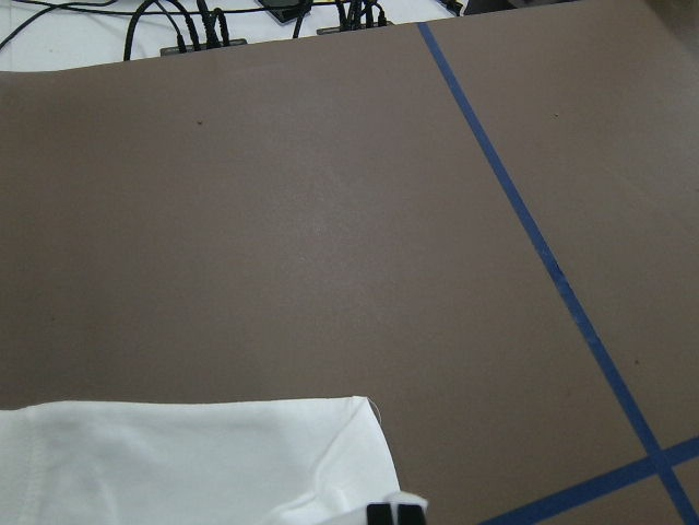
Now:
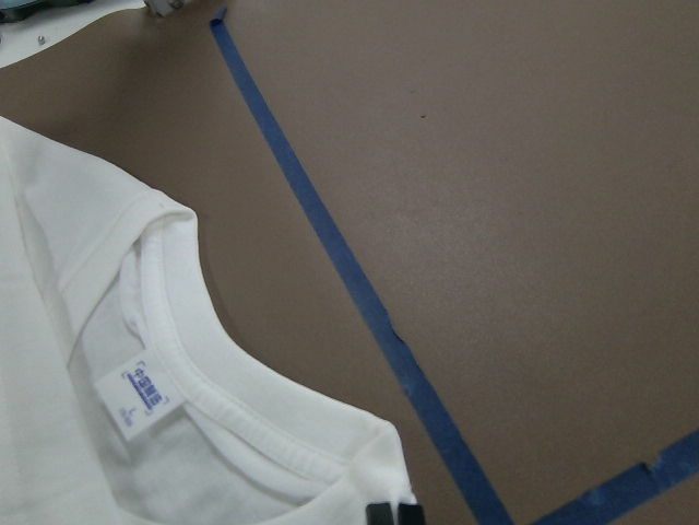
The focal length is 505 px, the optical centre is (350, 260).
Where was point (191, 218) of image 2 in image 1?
out of view
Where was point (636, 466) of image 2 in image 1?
out of view
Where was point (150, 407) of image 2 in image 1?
out of view
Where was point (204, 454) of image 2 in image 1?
out of view
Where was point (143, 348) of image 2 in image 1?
out of view
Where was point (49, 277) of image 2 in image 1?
out of view
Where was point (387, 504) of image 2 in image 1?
out of view
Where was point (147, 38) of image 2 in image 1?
out of view
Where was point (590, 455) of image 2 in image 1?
out of view
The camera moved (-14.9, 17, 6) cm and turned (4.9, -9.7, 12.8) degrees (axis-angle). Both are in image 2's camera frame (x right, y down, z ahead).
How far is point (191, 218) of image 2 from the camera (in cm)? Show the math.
Same point in image 1: out of view, so can't triangulate
Estimated depth: about 25.0 cm
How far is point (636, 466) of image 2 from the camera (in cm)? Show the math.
Same point in image 1: out of view, so can't triangulate
Estimated depth: about 15.8 cm
